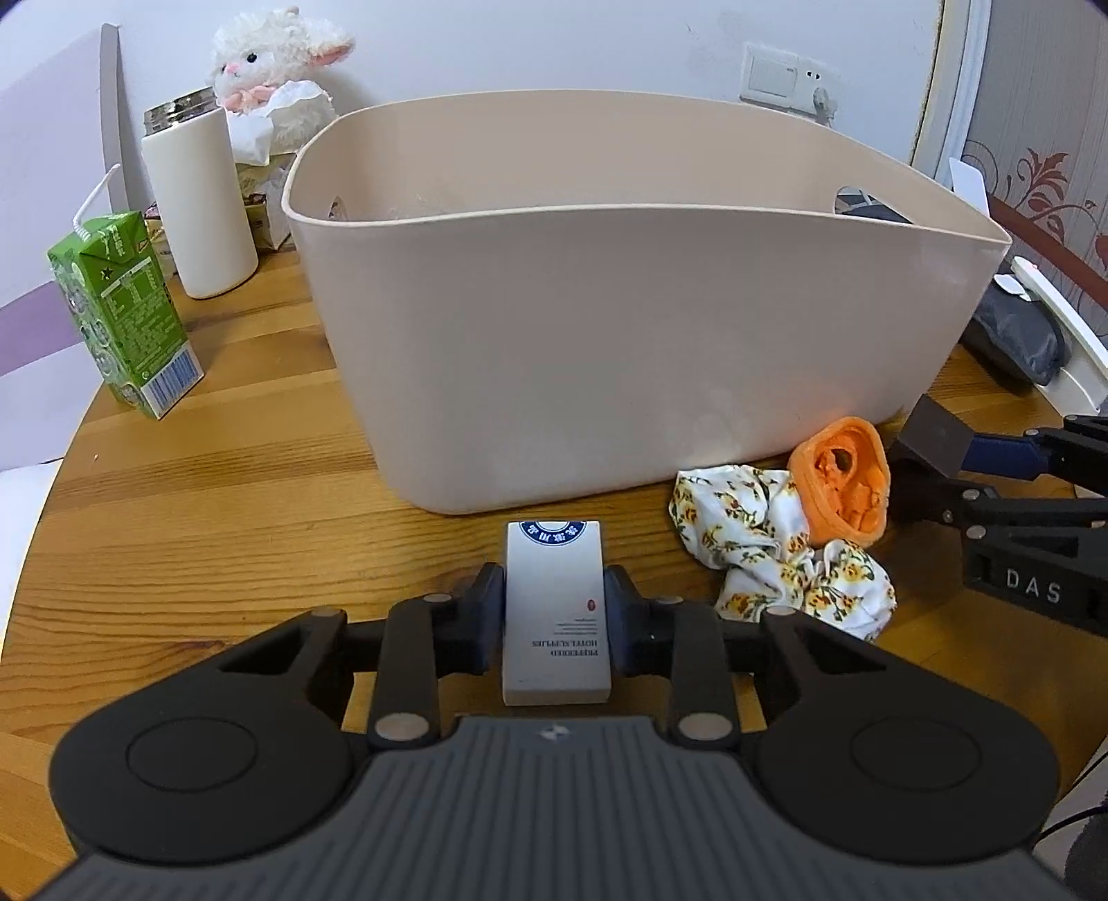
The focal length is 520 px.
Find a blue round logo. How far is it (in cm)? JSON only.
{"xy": [544, 533], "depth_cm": 16.1}
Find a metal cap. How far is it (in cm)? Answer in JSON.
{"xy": [194, 105], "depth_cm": 22.2}
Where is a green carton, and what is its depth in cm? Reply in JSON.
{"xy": [159, 373], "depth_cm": 21.4}
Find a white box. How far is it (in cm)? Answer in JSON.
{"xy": [555, 627], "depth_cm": 13.6}
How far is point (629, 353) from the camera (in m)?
0.133
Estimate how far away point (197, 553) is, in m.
0.171
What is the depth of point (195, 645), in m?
0.145
